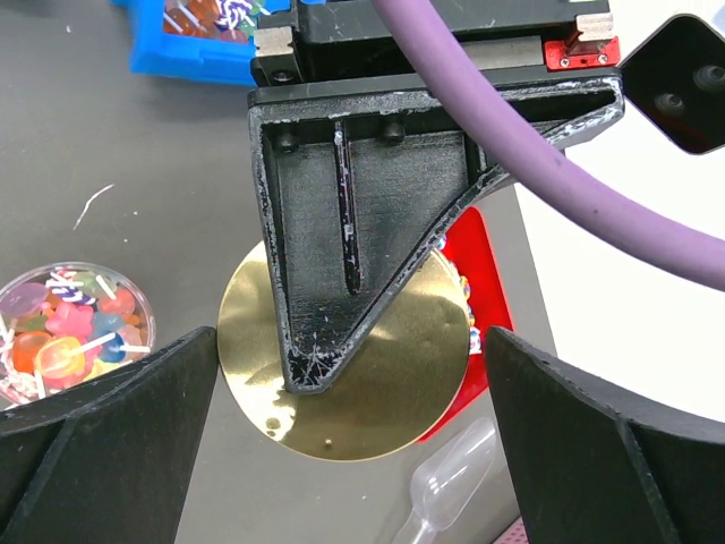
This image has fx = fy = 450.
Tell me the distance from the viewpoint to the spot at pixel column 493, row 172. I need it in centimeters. Approximately 11.9 centimeters.
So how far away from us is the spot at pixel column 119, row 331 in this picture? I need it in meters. About 0.263 meters.
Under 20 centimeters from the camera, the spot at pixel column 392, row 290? Yes
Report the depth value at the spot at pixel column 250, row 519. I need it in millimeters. About 351 millimeters.
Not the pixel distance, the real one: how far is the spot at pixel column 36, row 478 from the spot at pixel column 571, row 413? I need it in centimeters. It's about 9.2 centimeters.
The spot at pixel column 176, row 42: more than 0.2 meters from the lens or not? Yes
